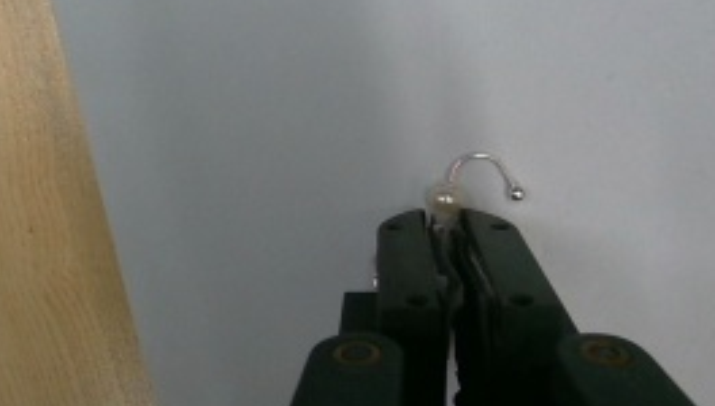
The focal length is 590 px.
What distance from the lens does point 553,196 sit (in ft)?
0.342

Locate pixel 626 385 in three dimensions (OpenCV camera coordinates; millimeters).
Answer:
(29, 20, 61)

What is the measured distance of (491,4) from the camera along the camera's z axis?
0.101 m

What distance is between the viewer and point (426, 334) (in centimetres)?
7.2

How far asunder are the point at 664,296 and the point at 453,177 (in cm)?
4.5

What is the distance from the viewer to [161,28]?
10.8 cm

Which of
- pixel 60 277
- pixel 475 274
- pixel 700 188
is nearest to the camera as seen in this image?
pixel 475 274

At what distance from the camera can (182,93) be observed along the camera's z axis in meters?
0.109

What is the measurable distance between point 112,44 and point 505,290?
0.269ft

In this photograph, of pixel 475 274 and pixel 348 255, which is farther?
pixel 348 255

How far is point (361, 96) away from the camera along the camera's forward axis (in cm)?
10.5

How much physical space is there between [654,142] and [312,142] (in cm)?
6.1

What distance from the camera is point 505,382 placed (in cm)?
7.1

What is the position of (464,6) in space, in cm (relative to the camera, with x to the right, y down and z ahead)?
(1.9, -3.4, 10.1)

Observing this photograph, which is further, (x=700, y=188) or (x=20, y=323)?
(x=20, y=323)

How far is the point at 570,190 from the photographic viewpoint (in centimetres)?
10.4

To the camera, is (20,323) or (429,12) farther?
(20,323)

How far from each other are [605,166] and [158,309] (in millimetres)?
88

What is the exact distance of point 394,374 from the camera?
64 mm

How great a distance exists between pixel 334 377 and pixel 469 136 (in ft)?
0.183

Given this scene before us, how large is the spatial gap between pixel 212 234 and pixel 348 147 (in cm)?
3.0

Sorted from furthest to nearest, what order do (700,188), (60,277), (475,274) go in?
(60,277), (700,188), (475,274)

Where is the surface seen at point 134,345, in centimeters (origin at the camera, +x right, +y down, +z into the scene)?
(-5.2, 3.3, 13.8)
